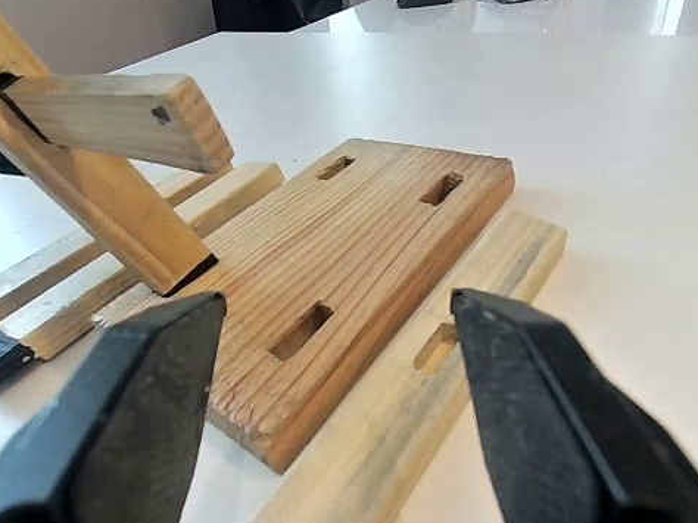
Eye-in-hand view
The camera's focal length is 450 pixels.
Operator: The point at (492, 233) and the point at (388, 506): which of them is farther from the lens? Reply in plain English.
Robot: My answer is the point at (492, 233).
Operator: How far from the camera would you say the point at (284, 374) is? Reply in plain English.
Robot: I'd say 17.3 cm.
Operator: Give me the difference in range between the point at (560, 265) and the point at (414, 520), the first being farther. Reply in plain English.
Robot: 7.8 cm behind.
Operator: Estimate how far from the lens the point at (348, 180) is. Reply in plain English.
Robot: Maybe 29.0 cm.
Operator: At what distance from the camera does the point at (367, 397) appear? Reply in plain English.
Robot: Roughly 16.0 cm from the viewpoint.
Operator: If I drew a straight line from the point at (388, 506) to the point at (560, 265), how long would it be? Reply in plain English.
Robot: Best guess: 14.4 cm.
